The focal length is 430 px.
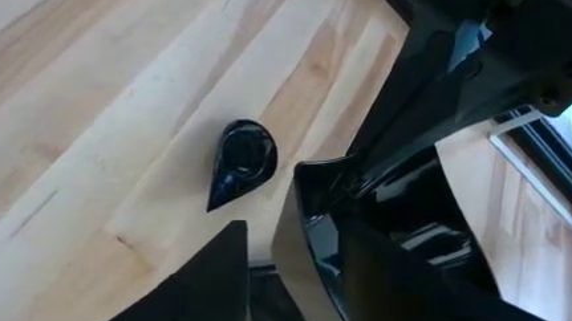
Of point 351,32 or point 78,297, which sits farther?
point 351,32

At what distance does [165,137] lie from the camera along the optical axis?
0.298 metres

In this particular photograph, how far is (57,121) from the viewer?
0.258 m

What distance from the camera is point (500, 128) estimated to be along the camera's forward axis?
21.95 inches

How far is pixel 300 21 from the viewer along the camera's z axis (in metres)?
0.427

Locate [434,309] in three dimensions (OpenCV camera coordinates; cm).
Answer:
(2.2, 2.2, 6.4)

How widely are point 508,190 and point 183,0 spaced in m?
0.445

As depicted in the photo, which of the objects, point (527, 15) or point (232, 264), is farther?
point (527, 15)

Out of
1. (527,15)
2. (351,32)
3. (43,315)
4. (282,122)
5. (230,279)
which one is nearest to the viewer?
(230,279)

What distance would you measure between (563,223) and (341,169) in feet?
1.939

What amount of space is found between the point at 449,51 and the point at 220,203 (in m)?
0.178

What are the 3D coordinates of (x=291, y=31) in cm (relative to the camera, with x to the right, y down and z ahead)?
(0.4, -12.3, 41.3)

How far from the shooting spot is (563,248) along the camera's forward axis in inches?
22.93

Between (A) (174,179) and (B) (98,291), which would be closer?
(B) (98,291)

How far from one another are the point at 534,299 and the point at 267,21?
42.7 cm

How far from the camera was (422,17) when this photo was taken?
0.146 meters

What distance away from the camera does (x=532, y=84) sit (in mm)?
144

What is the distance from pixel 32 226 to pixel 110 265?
0.049 meters

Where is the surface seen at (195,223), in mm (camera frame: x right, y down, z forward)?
(-62, 43, 289)

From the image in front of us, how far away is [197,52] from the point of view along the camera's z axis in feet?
1.111

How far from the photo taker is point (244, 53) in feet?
1.208

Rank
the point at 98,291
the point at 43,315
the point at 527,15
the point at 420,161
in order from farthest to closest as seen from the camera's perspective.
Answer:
1. the point at 98,291
2. the point at 43,315
3. the point at 420,161
4. the point at 527,15

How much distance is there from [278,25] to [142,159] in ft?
0.642
